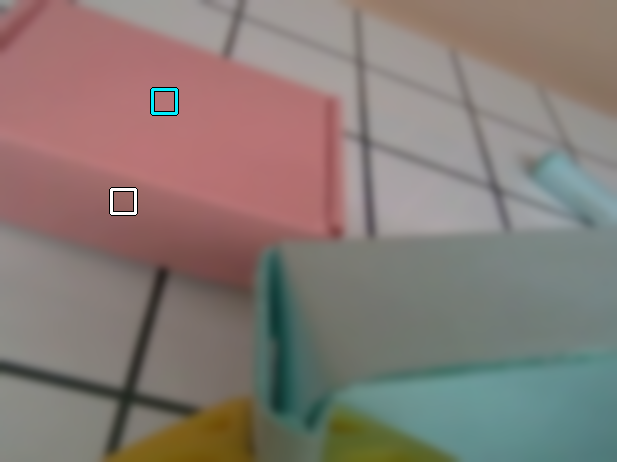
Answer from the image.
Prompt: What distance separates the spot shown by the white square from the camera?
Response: 18.7 cm.

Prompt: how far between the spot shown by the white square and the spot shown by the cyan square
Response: 5.1 cm.

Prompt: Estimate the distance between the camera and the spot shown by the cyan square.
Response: 21.3 cm.

